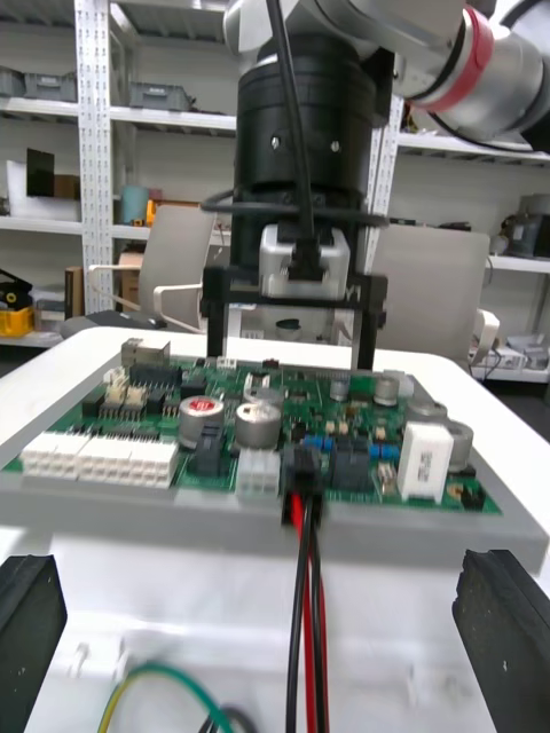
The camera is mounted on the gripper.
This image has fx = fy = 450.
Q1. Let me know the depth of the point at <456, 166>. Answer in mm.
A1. Its depth is about 2755mm.

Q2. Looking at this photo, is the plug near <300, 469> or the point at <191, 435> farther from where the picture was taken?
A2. Probably the point at <191, 435>.

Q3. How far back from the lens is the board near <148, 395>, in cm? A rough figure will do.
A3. Somewhere near 23cm.

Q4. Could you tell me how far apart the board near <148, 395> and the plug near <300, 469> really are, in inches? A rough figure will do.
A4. ~4in

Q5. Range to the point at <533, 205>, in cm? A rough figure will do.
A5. Roughly 263cm.

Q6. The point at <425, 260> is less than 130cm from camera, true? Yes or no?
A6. No

